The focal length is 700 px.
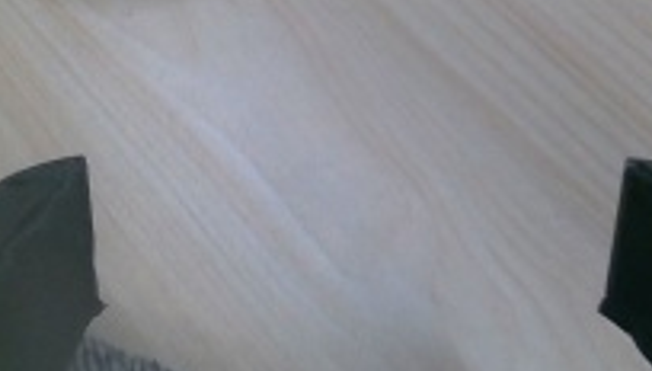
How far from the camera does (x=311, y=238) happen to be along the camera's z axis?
169mm

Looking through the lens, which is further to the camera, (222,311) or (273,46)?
(273,46)

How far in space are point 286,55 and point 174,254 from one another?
0.206ft

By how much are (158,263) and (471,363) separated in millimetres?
76

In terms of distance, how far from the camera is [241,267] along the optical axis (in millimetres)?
166

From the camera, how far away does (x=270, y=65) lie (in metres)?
0.189

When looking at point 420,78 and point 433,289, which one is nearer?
point 433,289

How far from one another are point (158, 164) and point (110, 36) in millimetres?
44

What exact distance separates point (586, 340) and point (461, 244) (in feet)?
0.113

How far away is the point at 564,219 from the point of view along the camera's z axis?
17.3 centimetres

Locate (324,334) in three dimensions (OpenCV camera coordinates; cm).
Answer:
(-0.1, 3.4, 16.0)

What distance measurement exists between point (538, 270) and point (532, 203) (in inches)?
0.68

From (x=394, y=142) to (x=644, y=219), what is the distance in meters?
0.092

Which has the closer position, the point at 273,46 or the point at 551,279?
the point at 551,279

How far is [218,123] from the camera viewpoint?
18.2cm

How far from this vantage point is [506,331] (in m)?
0.162

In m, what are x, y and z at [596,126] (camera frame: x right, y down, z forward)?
(0.070, -0.016, 0.184)

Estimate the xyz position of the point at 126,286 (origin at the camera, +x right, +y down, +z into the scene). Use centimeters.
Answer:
(-4.7, 2.4, 16.3)

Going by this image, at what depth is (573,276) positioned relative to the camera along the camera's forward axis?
16.7 centimetres

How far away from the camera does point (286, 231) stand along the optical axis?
17.0 centimetres

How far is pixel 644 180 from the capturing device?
0.092 meters
